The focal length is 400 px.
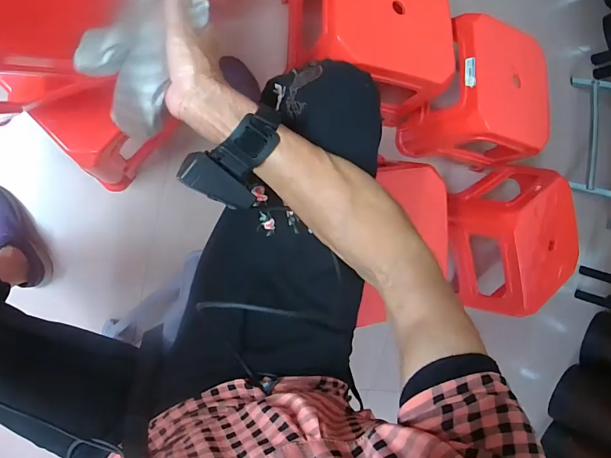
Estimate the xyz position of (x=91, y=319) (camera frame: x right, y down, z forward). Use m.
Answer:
(-0.443, 0.206, 0.752)

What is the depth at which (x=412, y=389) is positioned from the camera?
27.2cm

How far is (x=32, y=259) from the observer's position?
661 millimetres

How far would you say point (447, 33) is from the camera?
0.67 metres

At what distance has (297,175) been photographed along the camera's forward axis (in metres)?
0.34

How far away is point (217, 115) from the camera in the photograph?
32.4 cm

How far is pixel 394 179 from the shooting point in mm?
634

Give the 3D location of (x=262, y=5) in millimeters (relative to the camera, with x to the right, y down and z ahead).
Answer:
(-73, -525, 842)

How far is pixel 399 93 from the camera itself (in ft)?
2.70

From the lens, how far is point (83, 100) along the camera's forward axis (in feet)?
1.47

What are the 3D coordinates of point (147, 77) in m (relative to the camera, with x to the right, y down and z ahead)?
(-0.138, -0.138, 0.320)

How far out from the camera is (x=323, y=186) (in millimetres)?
340
